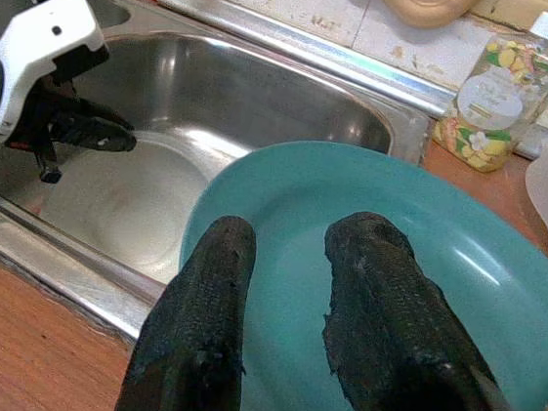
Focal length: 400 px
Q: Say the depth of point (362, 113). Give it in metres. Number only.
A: 0.466
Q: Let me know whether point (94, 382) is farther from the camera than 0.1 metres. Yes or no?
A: yes
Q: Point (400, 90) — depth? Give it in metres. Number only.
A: 0.507
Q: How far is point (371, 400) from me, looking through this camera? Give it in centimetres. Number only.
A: 6.9
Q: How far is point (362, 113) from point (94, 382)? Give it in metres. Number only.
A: 0.400
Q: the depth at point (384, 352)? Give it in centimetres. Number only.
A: 6.5
